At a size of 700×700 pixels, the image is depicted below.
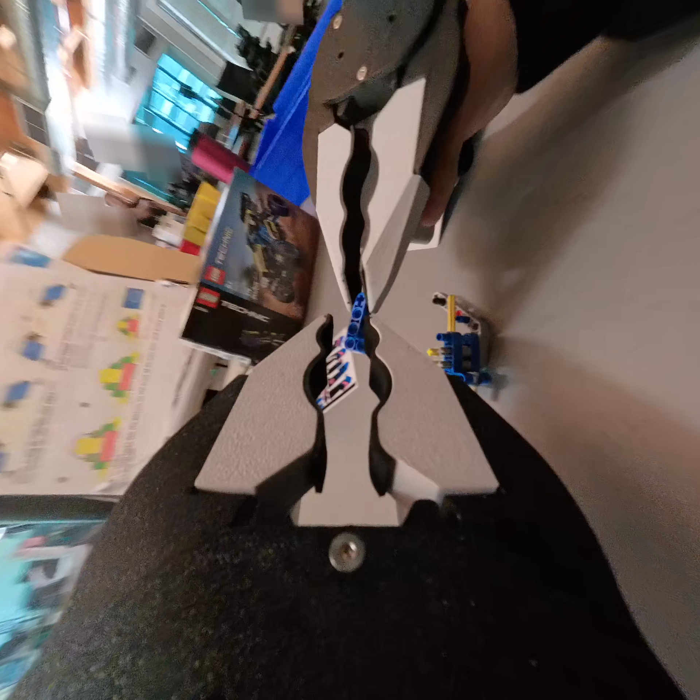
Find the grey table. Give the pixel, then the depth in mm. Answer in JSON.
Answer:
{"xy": [568, 265], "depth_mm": 167}

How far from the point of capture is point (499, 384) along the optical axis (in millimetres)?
177

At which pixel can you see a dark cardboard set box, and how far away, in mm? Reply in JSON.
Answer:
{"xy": [257, 280], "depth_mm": 380}

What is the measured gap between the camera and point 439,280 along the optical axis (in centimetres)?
24.1

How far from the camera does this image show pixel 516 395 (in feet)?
0.549

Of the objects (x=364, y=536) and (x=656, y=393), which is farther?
(x=656, y=393)

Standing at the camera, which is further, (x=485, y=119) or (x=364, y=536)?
(x=485, y=119)

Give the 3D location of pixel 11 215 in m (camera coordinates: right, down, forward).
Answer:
(-5.267, -2.096, 4.569)

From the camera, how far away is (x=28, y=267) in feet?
1.310

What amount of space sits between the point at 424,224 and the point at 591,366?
113mm

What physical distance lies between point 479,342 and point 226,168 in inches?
24.72

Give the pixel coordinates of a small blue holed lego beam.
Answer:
[356,329]

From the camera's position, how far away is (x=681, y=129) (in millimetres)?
145

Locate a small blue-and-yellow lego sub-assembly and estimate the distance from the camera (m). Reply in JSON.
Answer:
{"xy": [460, 350], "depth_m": 0.174}

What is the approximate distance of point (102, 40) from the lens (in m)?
4.773

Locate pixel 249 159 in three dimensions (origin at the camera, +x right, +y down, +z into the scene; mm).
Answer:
(-1143, -2164, 3330)

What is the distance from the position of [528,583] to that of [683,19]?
0.281 m

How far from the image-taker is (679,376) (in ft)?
0.395

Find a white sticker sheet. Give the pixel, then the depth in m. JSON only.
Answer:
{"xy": [339, 375], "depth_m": 0.310}

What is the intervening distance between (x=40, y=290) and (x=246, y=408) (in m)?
0.504

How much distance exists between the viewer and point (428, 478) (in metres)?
0.065

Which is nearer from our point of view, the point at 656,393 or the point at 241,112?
the point at 656,393
